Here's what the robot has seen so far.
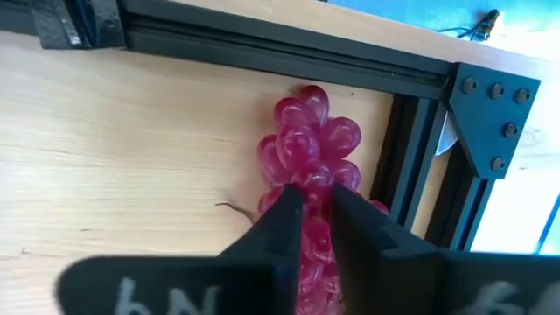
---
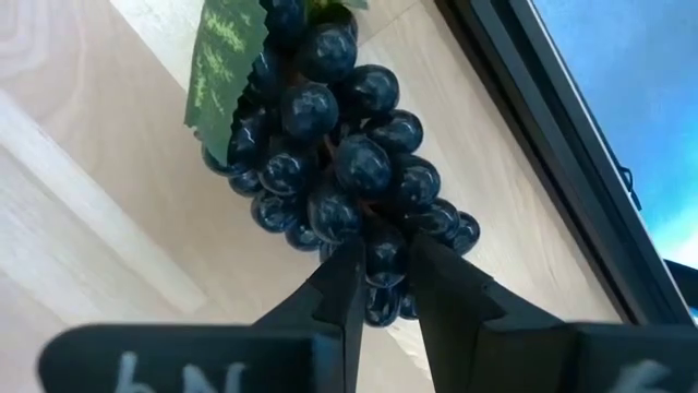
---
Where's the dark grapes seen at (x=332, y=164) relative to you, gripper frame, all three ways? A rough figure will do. 1 in left; 1 in up; 1 in forward.
